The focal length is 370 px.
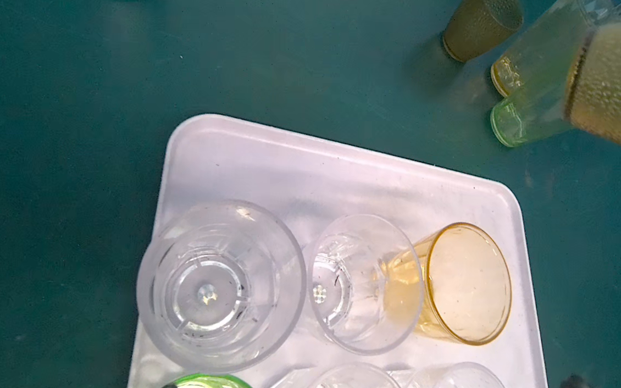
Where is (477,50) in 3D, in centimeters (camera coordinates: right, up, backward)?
(20.9, 16.6, -42.9)

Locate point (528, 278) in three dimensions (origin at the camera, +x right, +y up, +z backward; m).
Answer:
(0.247, -0.090, -0.384)

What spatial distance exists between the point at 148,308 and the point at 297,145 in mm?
184

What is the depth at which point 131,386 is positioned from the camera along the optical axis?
248 mm

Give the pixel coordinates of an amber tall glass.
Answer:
(553,32)

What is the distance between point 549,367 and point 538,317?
0.050 m

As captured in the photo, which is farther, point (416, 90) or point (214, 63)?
point (416, 90)

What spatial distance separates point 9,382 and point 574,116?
13.59 inches

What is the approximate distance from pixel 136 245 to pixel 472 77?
1.366 feet

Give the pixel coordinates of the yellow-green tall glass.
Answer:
(527, 114)

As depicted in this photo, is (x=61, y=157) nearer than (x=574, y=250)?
Yes

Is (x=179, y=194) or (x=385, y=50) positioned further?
(x=385, y=50)

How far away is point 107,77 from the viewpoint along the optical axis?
294 millimetres

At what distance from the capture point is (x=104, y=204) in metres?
0.273

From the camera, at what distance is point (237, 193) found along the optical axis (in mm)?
302

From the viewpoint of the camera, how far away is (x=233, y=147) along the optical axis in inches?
12.20

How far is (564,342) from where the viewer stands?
39.6 cm

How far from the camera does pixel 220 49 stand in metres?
0.333

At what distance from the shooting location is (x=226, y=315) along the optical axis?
27.7cm
